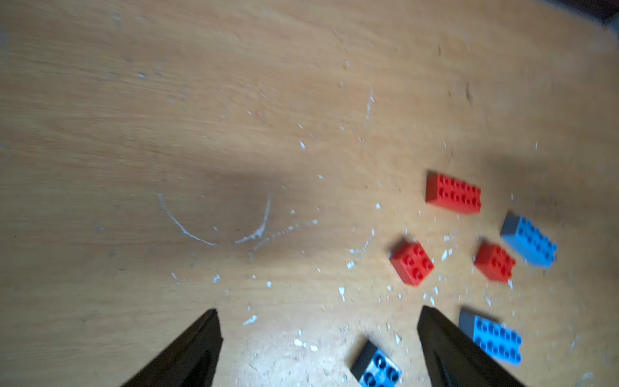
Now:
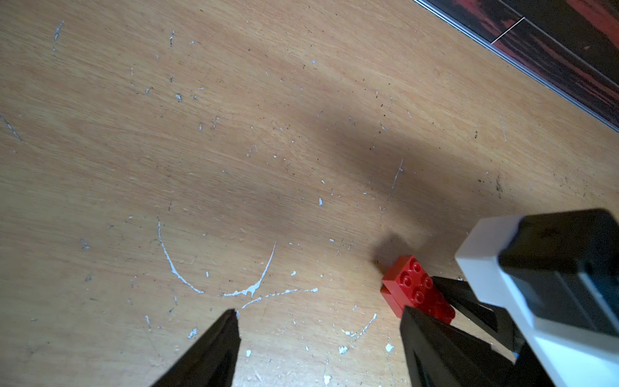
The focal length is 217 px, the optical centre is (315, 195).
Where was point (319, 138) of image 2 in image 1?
[287, 86]
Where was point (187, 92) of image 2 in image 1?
[149, 70]
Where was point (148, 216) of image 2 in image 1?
[148, 191]
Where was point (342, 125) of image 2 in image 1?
[307, 69]
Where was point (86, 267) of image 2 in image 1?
[107, 245]
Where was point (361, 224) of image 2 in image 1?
[345, 156]
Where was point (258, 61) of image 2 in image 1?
[210, 23]
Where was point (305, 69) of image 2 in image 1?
[258, 21]
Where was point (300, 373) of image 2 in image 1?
[317, 290]
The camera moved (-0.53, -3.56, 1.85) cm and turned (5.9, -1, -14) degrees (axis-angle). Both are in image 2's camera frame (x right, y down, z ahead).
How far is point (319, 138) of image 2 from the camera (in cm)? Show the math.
Match in image 1: (287, 86)
Lens distortion: small, but non-square pixels can throw off triangulation
Estimated depth ≈ 24.3 cm
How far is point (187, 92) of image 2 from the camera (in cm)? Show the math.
Match in image 1: (149, 70)
Lens distortion: small, but non-square pixels can throw off triangulation
Estimated depth ≈ 21.1 cm
